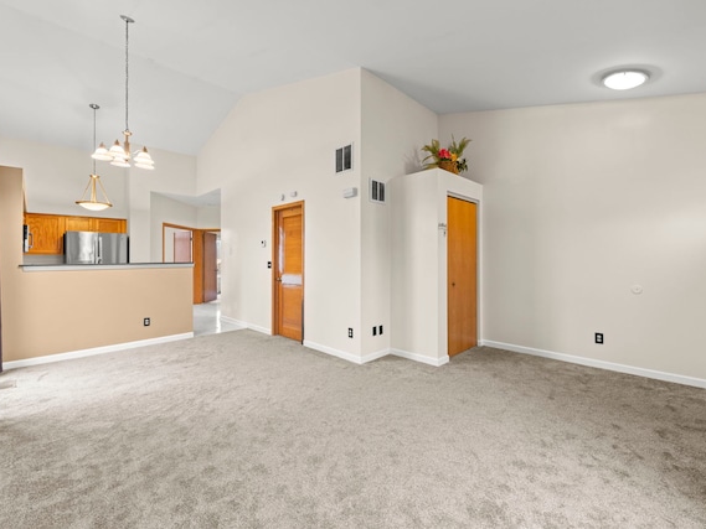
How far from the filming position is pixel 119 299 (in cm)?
473

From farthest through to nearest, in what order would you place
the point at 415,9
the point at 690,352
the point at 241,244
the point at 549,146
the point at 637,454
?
1. the point at 241,244
2. the point at 549,146
3. the point at 690,352
4. the point at 415,9
5. the point at 637,454

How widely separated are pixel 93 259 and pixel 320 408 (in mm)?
6599

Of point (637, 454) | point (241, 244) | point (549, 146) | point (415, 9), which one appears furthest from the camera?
point (241, 244)

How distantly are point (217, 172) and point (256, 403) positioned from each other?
5.36 m

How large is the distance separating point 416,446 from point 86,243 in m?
7.58

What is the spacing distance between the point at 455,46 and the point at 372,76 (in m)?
1.19

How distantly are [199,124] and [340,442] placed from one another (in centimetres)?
662

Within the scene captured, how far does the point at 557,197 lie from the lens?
4088 mm

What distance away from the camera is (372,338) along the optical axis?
4201mm

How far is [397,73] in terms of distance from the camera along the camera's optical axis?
13.0ft

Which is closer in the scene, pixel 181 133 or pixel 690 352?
pixel 690 352

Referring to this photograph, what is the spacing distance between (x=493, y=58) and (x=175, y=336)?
521 cm

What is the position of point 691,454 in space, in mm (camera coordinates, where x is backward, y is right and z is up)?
(-2119, 2091, -1172)

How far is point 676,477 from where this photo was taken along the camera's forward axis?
1894mm

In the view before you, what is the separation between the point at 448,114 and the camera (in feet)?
16.3

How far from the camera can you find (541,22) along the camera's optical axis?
266 centimetres

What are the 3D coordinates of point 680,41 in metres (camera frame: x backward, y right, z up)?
(-2.55, 2.43, 1.65)

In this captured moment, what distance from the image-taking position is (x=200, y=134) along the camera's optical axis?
286 inches

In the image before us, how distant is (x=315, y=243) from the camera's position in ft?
15.3

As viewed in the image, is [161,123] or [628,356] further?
[161,123]

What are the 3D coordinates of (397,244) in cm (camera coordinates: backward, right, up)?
(-437, 56, 24)

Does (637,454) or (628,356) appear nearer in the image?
(637,454)
